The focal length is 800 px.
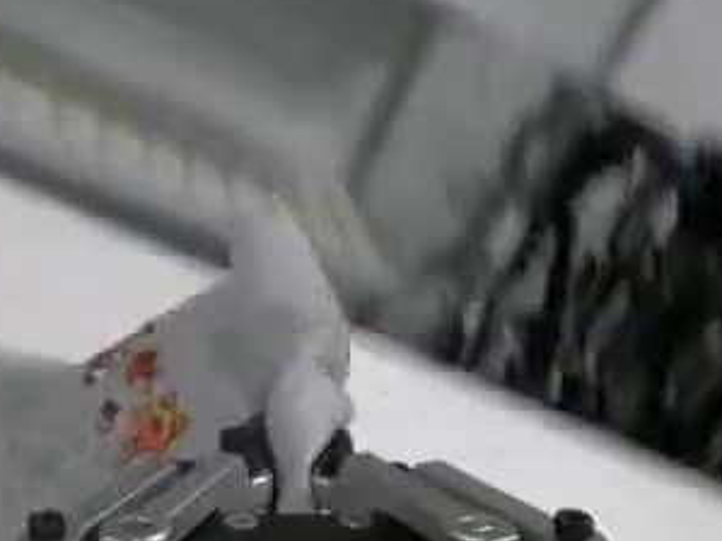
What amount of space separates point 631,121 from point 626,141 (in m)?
0.028

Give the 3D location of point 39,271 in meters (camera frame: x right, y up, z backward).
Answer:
(-0.205, -0.001, -0.484)

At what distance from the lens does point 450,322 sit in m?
1.315

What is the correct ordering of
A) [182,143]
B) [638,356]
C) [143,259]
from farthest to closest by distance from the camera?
[638,356] > [182,143] > [143,259]

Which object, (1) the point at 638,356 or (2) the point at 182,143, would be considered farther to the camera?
(1) the point at 638,356

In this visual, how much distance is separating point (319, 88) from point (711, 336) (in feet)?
2.889

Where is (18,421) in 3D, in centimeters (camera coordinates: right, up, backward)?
(-16.2, -7.2, -35.8)

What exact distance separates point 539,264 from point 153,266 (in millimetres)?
788

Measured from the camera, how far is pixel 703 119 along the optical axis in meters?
1.807

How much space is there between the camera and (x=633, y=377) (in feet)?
5.186

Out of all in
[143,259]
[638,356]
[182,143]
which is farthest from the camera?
[638,356]

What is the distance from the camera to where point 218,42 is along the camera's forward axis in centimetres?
123.4

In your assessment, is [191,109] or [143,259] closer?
[143,259]

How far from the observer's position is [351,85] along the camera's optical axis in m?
1.324

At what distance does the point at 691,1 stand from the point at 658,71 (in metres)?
0.143

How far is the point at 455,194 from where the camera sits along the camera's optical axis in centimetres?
142.7

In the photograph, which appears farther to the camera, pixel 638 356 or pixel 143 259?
pixel 638 356

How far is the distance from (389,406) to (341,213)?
0.665 meters

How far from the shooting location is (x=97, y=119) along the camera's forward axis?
101.2 centimetres

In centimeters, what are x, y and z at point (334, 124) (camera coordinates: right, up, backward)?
(-4.9, 24.6, -134.5)

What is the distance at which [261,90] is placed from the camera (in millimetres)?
1287

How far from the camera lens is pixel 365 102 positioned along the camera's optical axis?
1.343 m

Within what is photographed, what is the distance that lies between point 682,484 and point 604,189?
0.596m
